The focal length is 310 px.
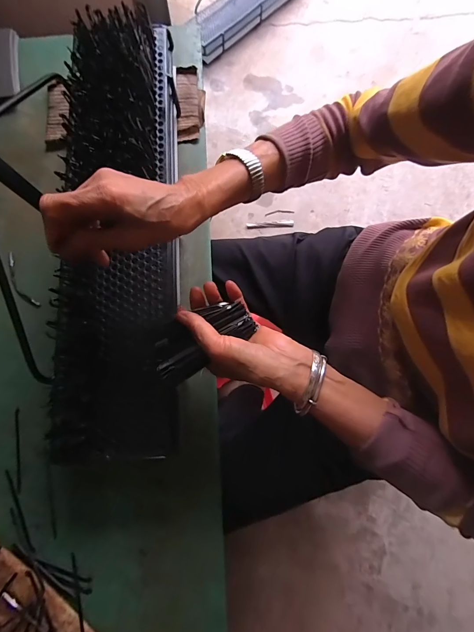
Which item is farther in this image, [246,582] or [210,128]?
[210,128]

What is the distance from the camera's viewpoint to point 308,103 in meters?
1.264

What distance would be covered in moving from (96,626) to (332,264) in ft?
1.923

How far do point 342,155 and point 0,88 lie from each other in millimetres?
622

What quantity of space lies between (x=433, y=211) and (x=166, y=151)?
112.4 cm

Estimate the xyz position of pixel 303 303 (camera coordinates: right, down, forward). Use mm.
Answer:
(113, -24, 542)

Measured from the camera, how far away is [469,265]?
0.245 metres

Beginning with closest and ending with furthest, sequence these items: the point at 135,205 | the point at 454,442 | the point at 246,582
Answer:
the point at 135,205 → the point at 454,442 → the point at 246,582

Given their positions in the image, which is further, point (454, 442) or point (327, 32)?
point (327, 32)

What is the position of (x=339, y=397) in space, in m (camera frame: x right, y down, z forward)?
(0.096, 0.076, 0.305)

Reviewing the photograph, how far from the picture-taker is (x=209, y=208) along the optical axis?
0.966 ft

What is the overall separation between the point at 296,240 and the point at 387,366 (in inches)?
10.73

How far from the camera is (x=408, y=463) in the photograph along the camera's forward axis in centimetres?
29.8

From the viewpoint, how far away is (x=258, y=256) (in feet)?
1.837

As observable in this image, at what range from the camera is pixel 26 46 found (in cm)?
53.4

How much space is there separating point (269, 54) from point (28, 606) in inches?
69.65

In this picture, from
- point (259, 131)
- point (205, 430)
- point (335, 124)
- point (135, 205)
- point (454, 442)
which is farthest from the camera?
point (259, 131)

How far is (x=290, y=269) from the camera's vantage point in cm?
54.3

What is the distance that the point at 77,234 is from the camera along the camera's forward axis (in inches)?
10.21

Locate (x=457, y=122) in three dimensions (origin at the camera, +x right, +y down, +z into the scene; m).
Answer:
(0.174, -0.154, 0.245)

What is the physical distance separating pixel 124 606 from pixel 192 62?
0.838 metres

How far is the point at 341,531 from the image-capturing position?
998 mm

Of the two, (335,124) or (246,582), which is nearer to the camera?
(335,124)
